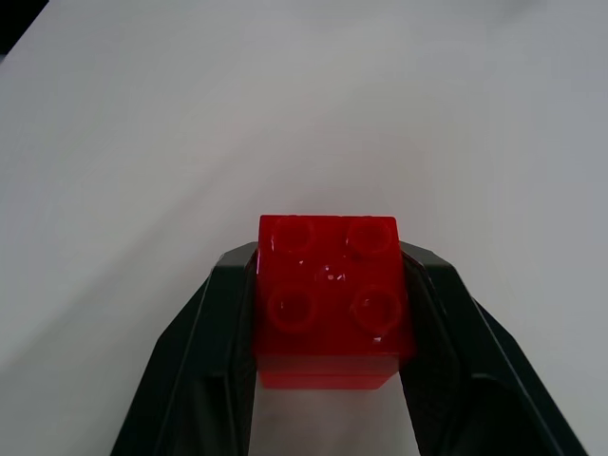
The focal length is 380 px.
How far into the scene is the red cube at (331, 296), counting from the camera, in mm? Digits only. 74
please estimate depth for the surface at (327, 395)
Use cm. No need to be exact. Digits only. 9
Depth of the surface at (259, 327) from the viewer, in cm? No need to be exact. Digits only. 7
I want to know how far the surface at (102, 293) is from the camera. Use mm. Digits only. 114
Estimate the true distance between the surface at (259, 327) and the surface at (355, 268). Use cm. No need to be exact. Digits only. 2
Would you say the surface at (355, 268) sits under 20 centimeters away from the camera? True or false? True.
